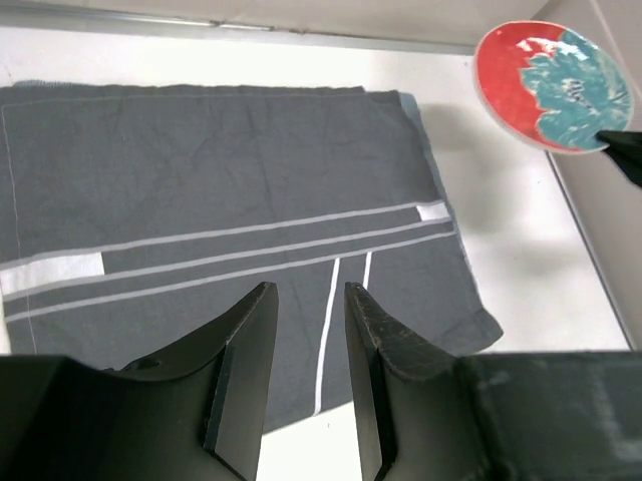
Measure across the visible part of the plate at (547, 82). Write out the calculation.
Actual span ~ 20.8 cm
Edges: (480, 44), (623, 130)
Apparent span = sqrt((623 - 480)**2 + (130 - 44)**2) = 167 px
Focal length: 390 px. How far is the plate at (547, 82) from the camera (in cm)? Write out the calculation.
Depth = focal length * actual span / apparent span = 390 * 20.8 / 167 = 48.6 cm
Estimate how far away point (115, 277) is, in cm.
38.6
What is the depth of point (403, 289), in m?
0.514
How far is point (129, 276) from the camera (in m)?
0.392
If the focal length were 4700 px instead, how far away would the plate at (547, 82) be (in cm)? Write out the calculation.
Depth = focal length * actual span / apparent span = 4700 * 20.8 / 167 = 585.4 cm
